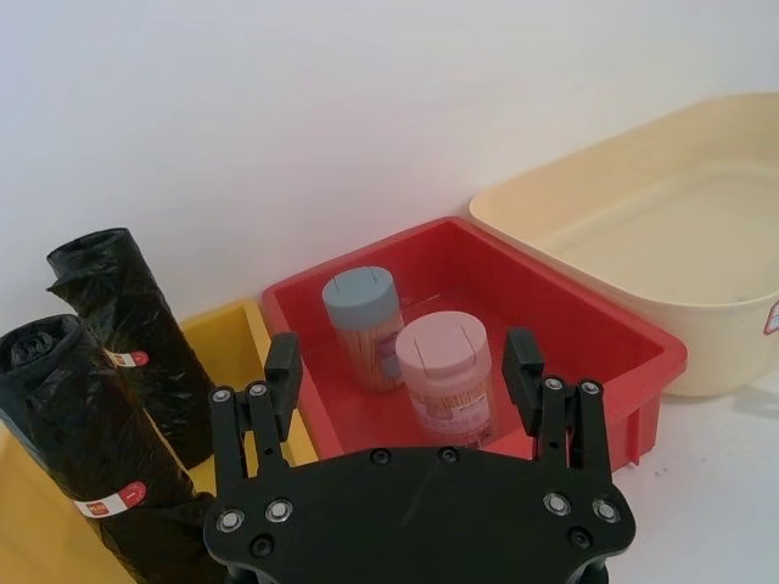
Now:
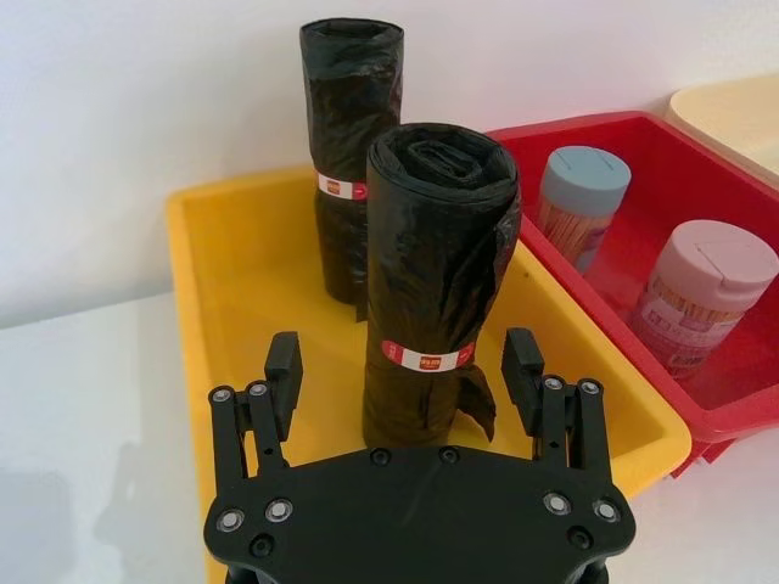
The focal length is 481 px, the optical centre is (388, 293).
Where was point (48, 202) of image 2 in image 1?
out of view
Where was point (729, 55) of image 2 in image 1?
[519, 151]
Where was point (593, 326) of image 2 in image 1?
[306, 439]
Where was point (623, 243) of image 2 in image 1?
hidden
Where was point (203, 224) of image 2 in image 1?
hidden
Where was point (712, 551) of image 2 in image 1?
out of view
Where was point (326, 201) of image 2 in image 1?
[120, 372]
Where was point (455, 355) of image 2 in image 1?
[123, 497]
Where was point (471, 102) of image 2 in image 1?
[271, 254]
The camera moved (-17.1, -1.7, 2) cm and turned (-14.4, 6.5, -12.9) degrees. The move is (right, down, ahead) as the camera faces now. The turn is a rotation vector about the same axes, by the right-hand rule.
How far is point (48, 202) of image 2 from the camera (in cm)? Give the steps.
Match in image 1: out of view, so can't triangulate
Depth by eye: about 26.4 cm
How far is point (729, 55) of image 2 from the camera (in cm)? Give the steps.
Match in image 1: (519, 151)
Lens distortion: small
Corrected for the turn = (519, 151) rotated by (14.4, -6.5, 12.9) degrees = (517, 45)
Disparity in x = 517 - 729 = -212 px
Pixels from centre = 517 - 388 = 129 px
Depth = (focal length * move right - pixels from centre * move ahead) / disparity = (481 * (-17.1) - 129 * 2) / (-212) = (-8225.1 - 258) / (-212) = -8483.1 / (-212) = 40.0 cm
